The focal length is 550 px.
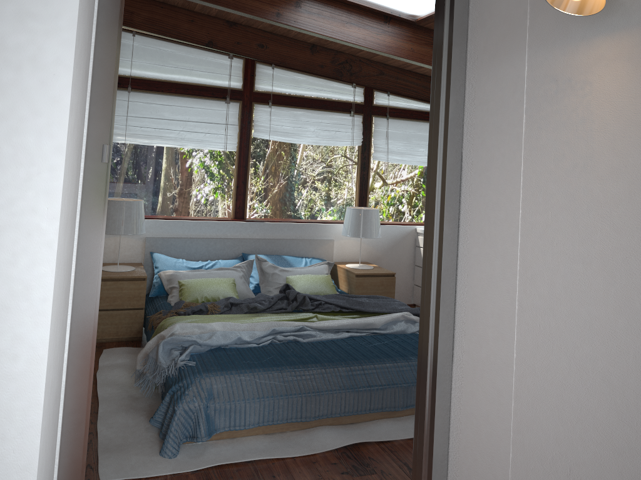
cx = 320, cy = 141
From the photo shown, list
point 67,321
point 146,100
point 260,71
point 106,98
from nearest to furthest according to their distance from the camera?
1. point 67,321
2. point 106,98
3. point 146,100
4. point 260,71

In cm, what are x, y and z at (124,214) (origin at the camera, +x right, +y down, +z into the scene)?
(-160, 60, 448)

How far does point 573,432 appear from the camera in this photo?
3.57 feet

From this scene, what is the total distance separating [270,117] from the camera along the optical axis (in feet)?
18.3

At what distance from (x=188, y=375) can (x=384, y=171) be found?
356cm

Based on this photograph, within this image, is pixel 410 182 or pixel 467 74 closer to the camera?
pixel 467 74

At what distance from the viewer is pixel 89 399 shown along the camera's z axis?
115cm

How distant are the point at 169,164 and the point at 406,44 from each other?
249cm

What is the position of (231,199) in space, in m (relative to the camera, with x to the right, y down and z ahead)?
(-0.89, 0.59, 5.45)

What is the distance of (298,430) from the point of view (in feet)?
9.83

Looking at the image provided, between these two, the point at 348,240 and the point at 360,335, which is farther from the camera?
the point at 348,240

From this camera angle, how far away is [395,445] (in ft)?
9.58

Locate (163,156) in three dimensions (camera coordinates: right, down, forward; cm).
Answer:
(-150, 15, 522)

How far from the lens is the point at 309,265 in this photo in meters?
5.17

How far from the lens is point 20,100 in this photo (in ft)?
1.87

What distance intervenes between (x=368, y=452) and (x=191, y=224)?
287 centimetres

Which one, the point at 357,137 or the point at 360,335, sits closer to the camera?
the point at 360,335

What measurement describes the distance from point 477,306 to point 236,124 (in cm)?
430

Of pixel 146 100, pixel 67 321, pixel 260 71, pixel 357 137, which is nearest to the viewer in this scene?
pixel 67 321

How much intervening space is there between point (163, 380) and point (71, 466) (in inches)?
88.2

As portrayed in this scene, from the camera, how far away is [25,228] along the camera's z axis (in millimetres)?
569

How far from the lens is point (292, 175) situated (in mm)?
5696

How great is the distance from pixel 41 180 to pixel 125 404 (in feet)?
10.1
